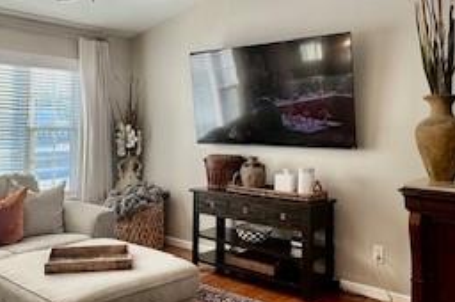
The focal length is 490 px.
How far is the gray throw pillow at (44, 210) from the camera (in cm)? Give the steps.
Edge pixels: (44, 188), (44, 235)
True size ≈ 33.9 cm
Size in pixels = 235 - 188 = 47 px
Depth = focal length × true size / size in pixels = 490 × 33.9 / 47 = 353.4 cm
